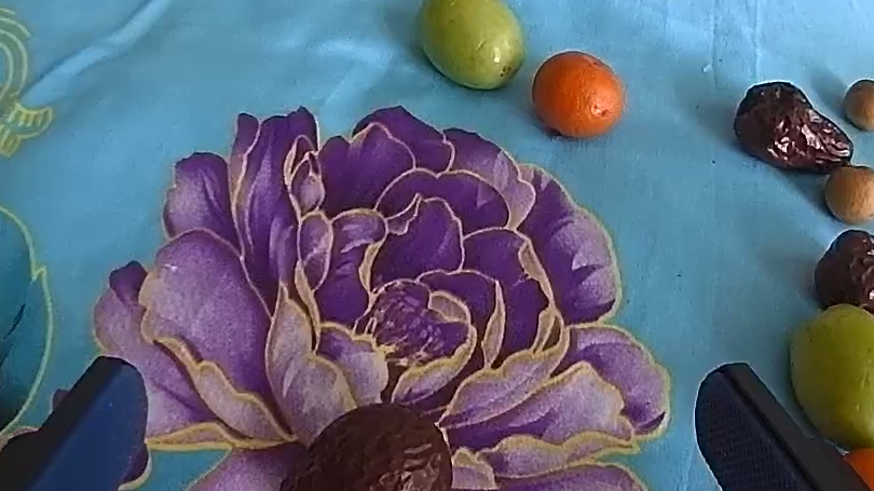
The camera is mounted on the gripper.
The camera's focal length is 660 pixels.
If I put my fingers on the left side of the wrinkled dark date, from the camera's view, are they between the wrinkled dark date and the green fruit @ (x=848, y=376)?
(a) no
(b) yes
(a)
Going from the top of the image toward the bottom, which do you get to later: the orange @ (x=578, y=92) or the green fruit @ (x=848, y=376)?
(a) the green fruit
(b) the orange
(a)
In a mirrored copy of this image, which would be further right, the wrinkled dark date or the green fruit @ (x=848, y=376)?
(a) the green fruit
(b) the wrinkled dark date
(b)
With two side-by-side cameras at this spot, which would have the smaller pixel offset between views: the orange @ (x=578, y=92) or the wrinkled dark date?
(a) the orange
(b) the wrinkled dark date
(a)
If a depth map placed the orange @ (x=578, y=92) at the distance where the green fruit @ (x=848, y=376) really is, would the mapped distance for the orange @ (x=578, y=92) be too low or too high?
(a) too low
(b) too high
(a)
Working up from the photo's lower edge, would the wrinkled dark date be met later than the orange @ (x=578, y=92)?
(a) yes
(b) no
(b)
